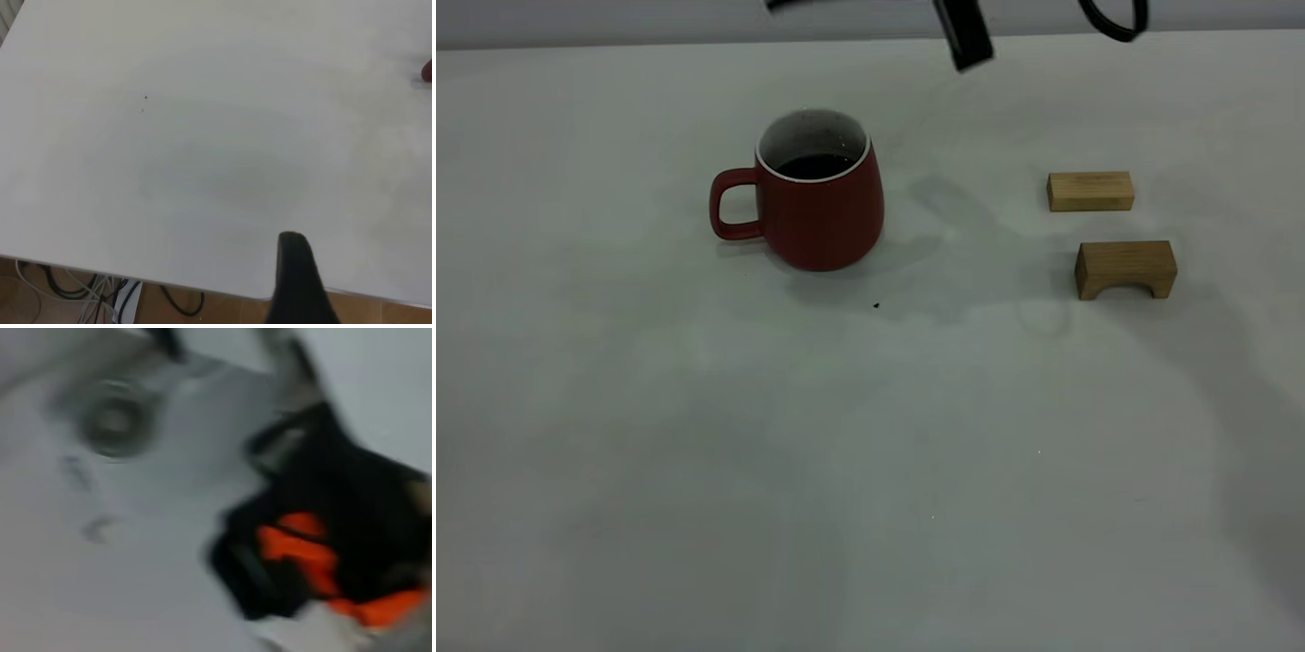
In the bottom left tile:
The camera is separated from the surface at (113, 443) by 9ft.
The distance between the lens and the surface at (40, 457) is 12ft.
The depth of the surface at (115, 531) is 12ft.
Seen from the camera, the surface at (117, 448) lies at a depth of 9ft.
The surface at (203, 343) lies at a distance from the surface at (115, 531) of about 7ft.
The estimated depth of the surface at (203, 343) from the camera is 5ft.
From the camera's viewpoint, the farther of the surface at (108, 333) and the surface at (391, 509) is the surface at (108, 333).
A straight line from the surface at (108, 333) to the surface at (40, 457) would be 2ft long.
